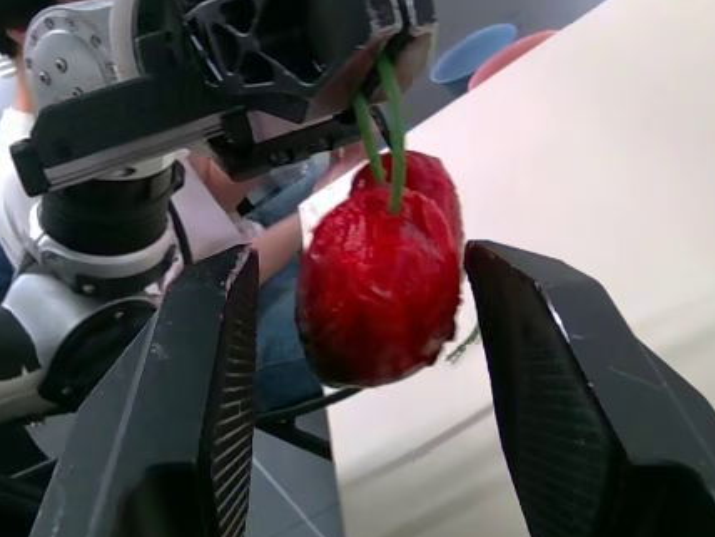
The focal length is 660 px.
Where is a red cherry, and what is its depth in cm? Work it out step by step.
Position in the image: (381, 273)
Endpoints: (371, 385), (387, 190)
Apparent span = √((387 − 371)² + (385 − 190)²) = 196 px
Physical span ≈ 2.8 cm
Distance from the camera = focal length × physical span ÷ apparent span = 660 × 2.8 ÷ 196 = 9.4 cm
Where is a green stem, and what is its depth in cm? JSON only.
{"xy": [390, 81], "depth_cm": 8.2}
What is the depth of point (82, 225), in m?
0.281
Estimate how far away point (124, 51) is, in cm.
15.8
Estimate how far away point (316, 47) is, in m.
0.082
